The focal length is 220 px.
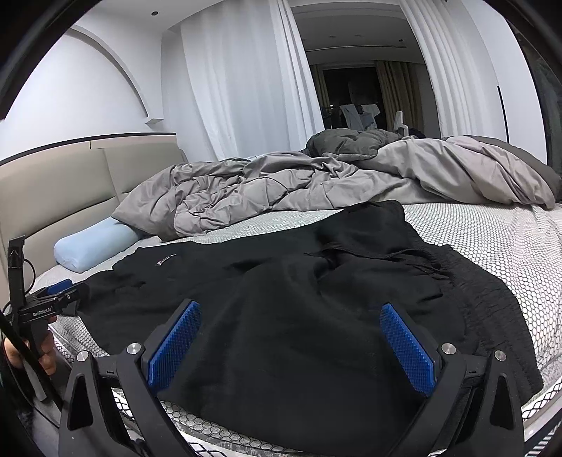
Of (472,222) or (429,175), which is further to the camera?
(429,175)

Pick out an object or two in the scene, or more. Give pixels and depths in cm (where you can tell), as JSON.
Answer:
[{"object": "ribbed waistband", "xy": [488, 305]}, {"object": "drawstring", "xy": [411, 251], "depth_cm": 26.0}]

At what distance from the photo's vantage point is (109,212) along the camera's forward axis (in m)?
1.06

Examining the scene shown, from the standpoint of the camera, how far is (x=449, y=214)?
470 millimetres

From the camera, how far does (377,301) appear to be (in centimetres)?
20.7

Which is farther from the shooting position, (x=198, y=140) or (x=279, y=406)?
(x=198, y=140)

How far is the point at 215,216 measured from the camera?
0.82 meters

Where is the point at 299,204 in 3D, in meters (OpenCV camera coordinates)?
(0.040, -0.130, 0.786)

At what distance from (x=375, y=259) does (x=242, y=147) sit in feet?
7.29

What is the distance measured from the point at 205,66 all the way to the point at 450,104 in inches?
114.43

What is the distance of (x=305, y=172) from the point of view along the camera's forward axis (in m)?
0.85

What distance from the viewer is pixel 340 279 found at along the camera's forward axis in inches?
9.87

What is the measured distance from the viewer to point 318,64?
11.430 ft

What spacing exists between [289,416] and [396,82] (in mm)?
5132

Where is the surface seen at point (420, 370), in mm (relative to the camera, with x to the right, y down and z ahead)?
(52, 51, 62)

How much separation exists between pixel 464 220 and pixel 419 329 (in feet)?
1.70

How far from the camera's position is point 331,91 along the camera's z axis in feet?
12.15
